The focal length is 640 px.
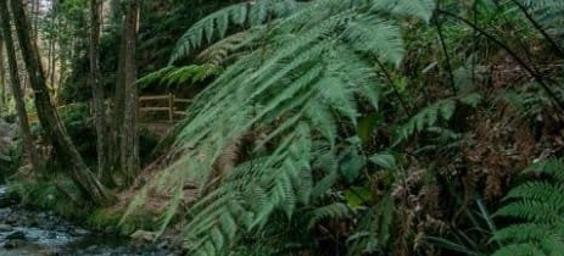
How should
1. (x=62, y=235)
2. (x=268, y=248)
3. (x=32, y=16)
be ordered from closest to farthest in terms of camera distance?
1. (x=268, y=248)
2. (x=62, y=235)
3. (x=32, y=16)

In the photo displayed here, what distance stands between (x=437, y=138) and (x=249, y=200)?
89 centimetres

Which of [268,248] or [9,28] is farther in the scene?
[9,28]

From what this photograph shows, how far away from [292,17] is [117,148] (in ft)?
41.6

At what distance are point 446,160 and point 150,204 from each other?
9.89 meters

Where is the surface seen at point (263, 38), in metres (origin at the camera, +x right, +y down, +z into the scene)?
(-0.06, -0.29, 2.06)

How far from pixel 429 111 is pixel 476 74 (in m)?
0.47

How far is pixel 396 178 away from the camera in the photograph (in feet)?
7.78

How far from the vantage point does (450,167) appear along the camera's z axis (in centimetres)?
232

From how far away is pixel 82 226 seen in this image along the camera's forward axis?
12.2 meters

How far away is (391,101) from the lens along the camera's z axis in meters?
2.64

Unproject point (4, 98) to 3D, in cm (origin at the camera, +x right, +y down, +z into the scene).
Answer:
(-1778, -185, 3869)

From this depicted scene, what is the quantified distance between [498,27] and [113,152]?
1244 cm

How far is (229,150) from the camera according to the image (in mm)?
2321

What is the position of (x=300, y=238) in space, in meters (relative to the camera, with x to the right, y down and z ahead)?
(0.07, 0.46, 2.74)

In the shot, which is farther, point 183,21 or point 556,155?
point 183,21

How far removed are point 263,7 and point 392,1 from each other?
87 centimetres

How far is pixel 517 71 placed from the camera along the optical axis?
8.09 ft

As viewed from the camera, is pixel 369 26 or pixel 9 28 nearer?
pixel 369 26

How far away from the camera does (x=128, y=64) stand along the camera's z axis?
12.7 m

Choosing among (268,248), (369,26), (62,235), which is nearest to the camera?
(369,26)

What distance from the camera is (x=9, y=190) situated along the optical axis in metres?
16.3

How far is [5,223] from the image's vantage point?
12563mm
